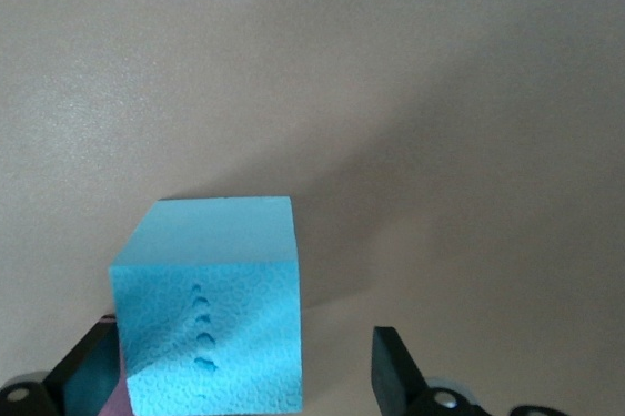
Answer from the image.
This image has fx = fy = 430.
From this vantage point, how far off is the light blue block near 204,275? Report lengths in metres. About 0.131 m from the camera.
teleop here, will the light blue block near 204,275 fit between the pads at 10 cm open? Yes
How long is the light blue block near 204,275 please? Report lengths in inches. Maybe 3.2 in.
